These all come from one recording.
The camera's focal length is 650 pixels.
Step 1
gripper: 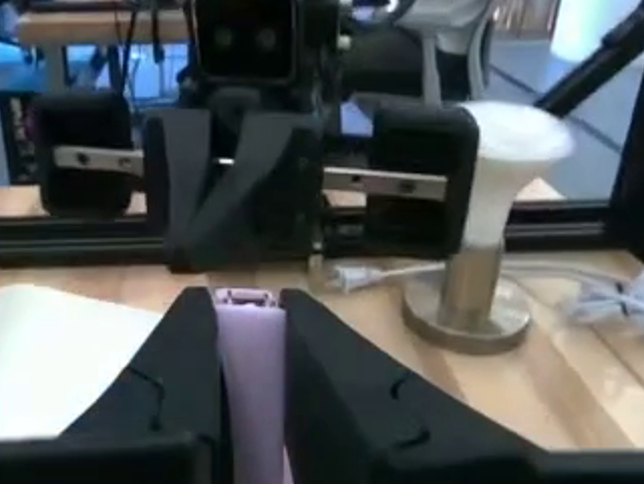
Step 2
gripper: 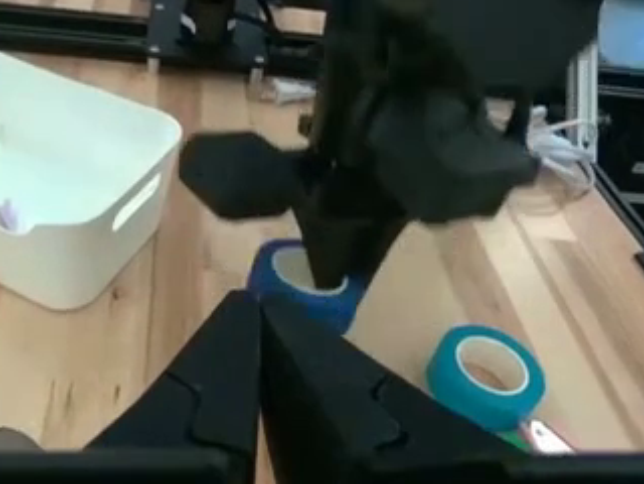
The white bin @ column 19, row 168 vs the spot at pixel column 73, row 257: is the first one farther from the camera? Yes
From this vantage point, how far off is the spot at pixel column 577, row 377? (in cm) 46.1
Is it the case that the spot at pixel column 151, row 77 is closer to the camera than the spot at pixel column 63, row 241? No
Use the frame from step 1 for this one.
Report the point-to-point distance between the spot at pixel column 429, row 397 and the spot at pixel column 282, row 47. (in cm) 21.8
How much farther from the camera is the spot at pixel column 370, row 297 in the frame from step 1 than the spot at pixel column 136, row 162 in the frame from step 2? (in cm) 13.1
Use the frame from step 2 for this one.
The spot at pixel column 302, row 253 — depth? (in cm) 36.6
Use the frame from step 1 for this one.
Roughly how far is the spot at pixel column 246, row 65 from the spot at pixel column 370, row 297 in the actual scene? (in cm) 34.9
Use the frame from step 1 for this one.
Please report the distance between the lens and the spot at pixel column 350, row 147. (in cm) 27.5
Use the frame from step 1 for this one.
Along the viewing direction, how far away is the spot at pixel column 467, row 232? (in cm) 52.3
